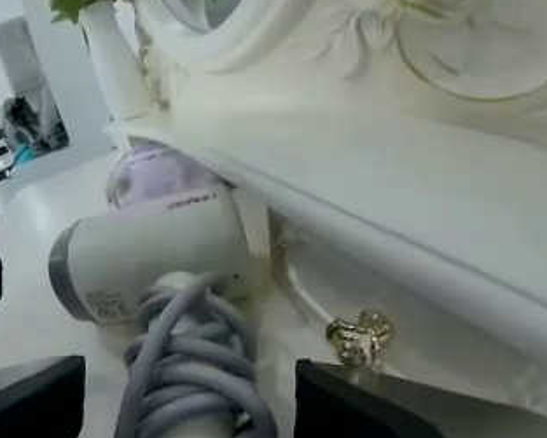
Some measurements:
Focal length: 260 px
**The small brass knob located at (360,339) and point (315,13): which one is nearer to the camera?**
small brass knob located at (360,339)

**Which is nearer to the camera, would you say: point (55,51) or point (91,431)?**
point (91,431)

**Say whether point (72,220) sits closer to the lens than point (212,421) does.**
no

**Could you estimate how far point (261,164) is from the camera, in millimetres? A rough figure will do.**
124

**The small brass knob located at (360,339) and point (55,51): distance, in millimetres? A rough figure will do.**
1501

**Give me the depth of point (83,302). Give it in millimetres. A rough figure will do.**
114

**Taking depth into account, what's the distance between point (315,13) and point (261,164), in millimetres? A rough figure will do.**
150

